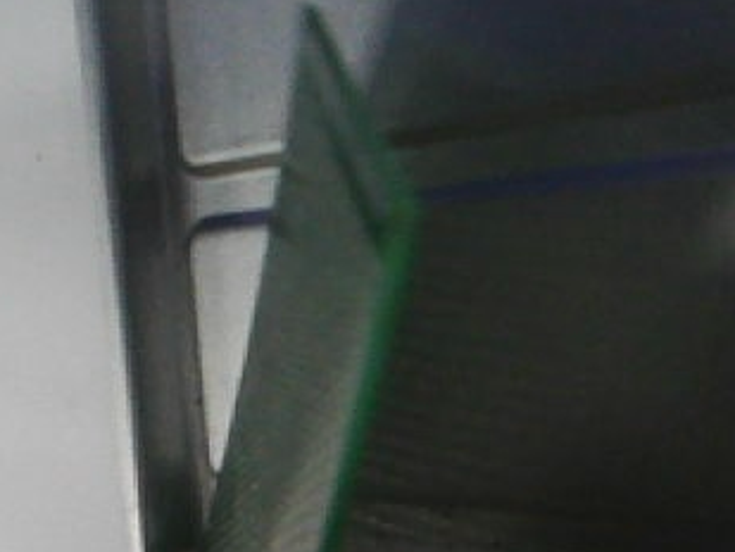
**Question:** Distance of point 522,136 from the lens? Reply in plain English.
**Answer:** About 5.3 in from the camera.

**Question:** whether point 486,105 is farther from the viewer than point 319,524
Write 1 for yes and 0 for no.
**Answer:** 1

**Question:** At what distance from the camera does point 403,8 appear? Reply in plain English.
**Answer:** 5.6 in or so.

**Question:** Does point 293,417 lie farther from the camera than point 160,272? Write 1 for yes and 0 for no.
**Answer:** 0

**Question:** Could you estimate how far point 367,286 is from the camera? Reply in plain English.
**Answer:** It's about 4.2 in away.

**Question:** how far between point 160,272 and point 293,417
Reply in plain English.
**Answer:** It's about 2.2 in.

